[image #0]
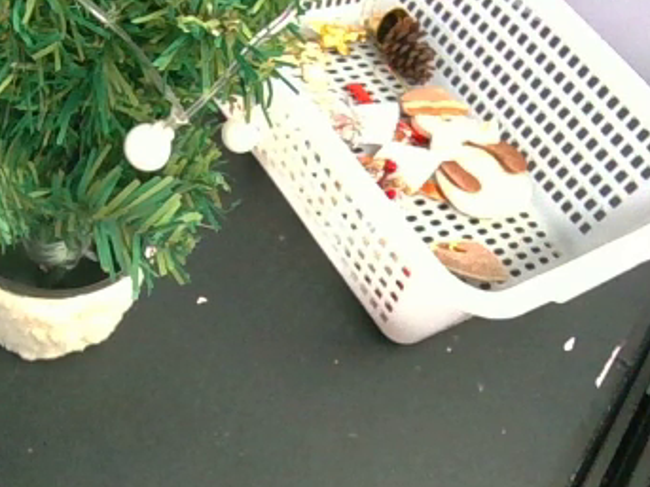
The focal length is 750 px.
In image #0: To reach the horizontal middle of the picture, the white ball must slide right.
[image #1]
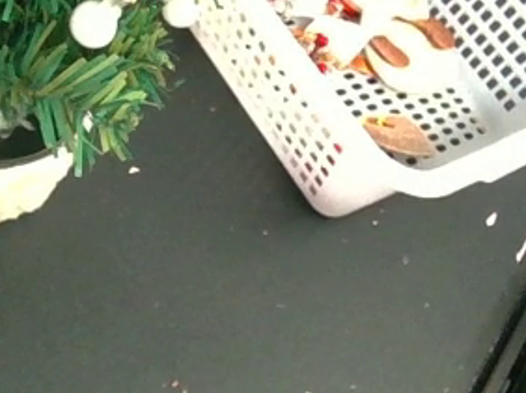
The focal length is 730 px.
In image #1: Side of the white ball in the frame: left.
